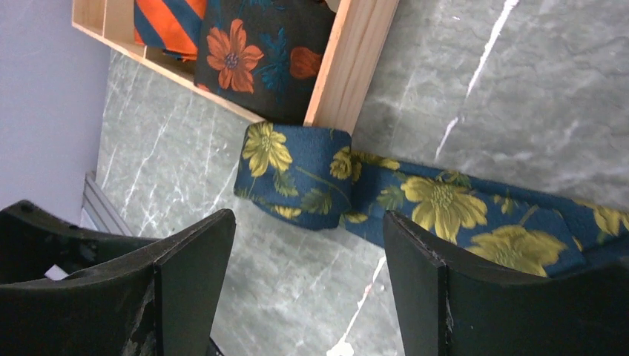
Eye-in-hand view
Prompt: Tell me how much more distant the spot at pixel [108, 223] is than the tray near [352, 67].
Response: 32.4cm

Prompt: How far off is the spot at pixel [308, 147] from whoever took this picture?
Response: 18.7cm

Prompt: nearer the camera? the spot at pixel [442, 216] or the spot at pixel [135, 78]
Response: The spot at pixel [442, 216]

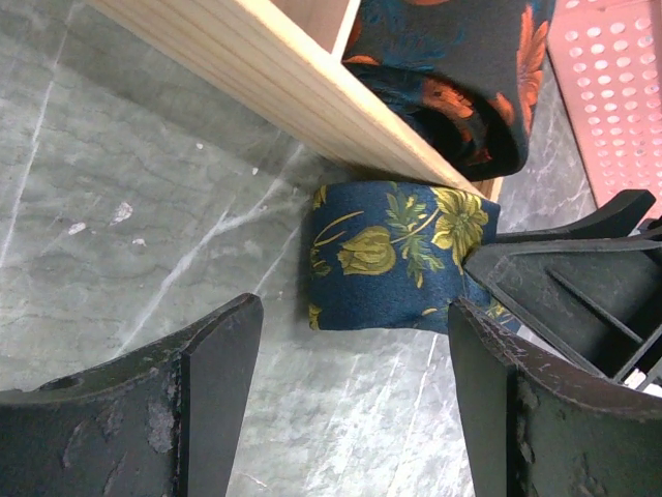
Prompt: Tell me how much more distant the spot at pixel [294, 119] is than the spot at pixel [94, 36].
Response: 3.3cm

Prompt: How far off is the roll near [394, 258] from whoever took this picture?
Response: 16.7cm

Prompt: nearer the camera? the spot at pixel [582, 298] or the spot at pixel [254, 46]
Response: The spot at pixel [254, 46]

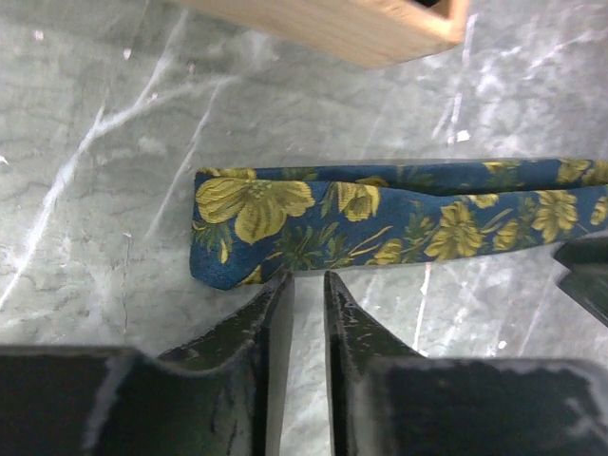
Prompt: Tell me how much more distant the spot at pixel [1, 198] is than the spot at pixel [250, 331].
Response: 2.3cm

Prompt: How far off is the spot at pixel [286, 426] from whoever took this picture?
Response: 18.3cm

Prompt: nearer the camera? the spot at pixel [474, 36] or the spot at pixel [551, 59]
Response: The spot at pixel [474, 36]

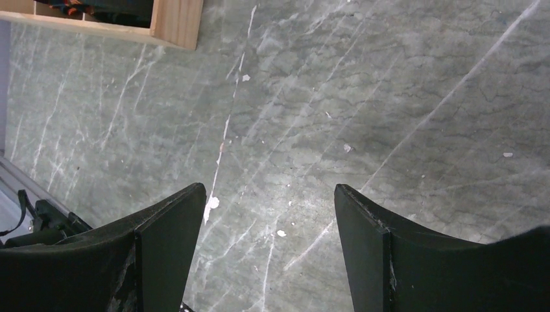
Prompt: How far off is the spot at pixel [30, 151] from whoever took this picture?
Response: 47.6cm

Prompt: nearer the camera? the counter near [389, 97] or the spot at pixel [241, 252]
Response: The counter near [389, 97]

